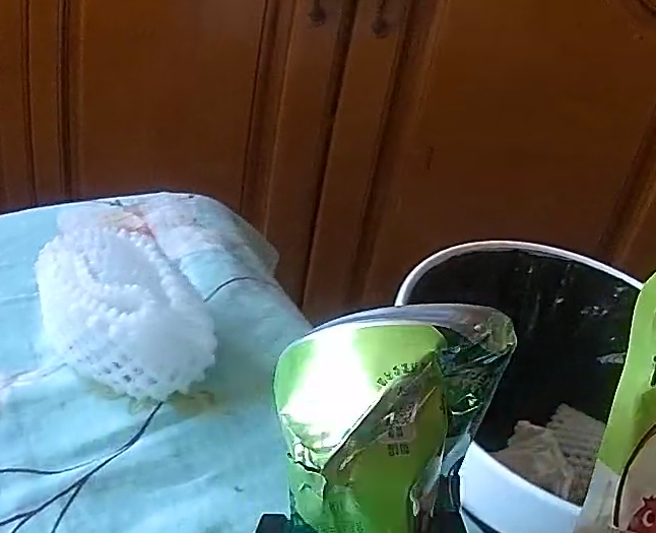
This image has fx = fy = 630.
<question>How far is the surface at (535,199) from me, looking through this camera?
Options: 735 mm | 3243 mm | 1543 mm</question>
<answer>735 mm</answer>
<question>How far is the can at pixel (376,478) from me, looking through this camera?
Options: 103 mm | 34 mm | 59 mm | 19 mm</question>
<answer>103 mm</answer>
<question>How far is the surface at (78,26) from me, looking through this camera?
Options: 766 mm | 450 mm</question>
<answer>766 mm</answer>
<question>How far is the surface at (122,66) from me, looking through this camera?
Options: 1232 mm | 1941 mm | 3058 mm | 782 mm</question>
<answer>782 mm</answer>
<question>How far is the surface at (233,187) from me, looking through this camera?
Options: 561 mm | 837 mm</question>
<answer>837 mm</answer>
<question>How far is the surface at (525,34) from me, looking through this camera?
Options: 640 mm | 1354 mm</question>
<answer>640 mm</answer>
<question>What's the range from the camera to the surface at (279,315)?
Options: 303 mm | 497 mm | 816 mm</question>
<answer>303 mm</answer>
<question>Please verify whether the lens is less than 400 mm from the surface at (254,203).
Options: No | Yes</question>
<answer>No</answer>
